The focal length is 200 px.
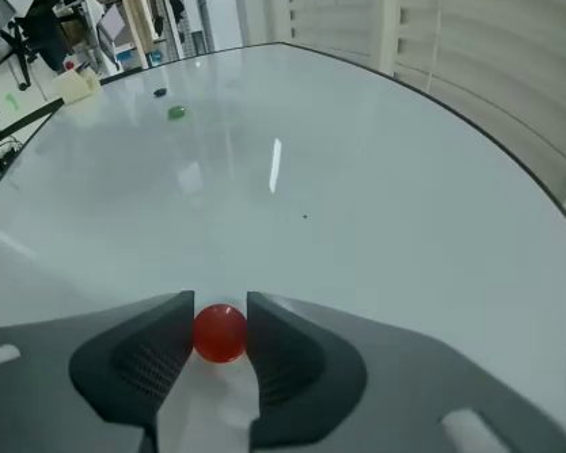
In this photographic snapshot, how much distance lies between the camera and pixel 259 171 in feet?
0.63

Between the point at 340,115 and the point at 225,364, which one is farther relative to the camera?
the point at 340,115

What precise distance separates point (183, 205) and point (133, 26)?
2.35 m

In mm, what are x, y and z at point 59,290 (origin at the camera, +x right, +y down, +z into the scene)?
(-172, 62, 101)

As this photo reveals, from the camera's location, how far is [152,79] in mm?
391

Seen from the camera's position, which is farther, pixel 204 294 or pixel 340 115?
pixel 340 115

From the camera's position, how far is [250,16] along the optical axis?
1.81m

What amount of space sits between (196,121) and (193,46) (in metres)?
2.52

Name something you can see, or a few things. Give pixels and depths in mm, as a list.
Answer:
- small red magnet (220, 332): 111 mm

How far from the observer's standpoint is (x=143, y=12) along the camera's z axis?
3.289 ft

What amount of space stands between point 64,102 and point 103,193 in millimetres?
671

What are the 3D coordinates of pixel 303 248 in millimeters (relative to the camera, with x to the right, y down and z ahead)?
(15, 16, 151)

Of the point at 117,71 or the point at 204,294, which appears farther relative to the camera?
the point at 117,71

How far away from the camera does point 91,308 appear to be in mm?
102

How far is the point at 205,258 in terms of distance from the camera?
0.14 meters

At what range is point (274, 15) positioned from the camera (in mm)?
1771

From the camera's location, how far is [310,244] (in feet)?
0.50

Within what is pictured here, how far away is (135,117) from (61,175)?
0.16 meters
